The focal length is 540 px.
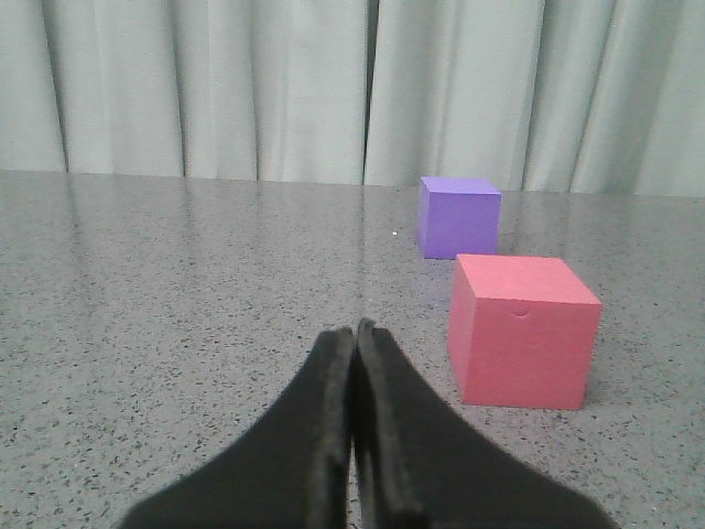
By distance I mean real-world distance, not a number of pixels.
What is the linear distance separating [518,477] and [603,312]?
0.356 meters

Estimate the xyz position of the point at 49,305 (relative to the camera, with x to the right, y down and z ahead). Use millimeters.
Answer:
(-203, 44, 364)

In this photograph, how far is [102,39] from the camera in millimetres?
656

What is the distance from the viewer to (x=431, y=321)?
1.188ft

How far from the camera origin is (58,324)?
340 mm

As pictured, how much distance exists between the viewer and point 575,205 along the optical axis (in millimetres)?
663

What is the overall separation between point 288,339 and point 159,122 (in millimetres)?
472

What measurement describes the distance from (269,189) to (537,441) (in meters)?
0.502

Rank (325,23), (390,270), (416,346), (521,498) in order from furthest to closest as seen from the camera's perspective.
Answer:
(325,23)
(390,270)
(416,346)
(521,498)

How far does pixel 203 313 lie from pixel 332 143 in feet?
1.319

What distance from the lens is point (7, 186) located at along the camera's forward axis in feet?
2.140

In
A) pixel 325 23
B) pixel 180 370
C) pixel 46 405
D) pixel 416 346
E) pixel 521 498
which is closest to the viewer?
pixel 521 498

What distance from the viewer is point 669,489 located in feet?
0.742

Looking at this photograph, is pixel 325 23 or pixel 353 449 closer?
pixel 353 449

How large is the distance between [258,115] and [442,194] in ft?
1.138

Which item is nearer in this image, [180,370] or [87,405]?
[87,405]

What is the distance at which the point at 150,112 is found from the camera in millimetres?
692

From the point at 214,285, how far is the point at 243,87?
0.365 meters

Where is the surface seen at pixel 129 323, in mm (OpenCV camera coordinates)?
(-142, 53, 344)

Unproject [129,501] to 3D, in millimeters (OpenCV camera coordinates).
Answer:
(-87, 101, 210)

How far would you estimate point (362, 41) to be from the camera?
0.670 meters

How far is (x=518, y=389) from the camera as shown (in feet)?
0.893

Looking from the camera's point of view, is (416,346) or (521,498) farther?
(416,346)
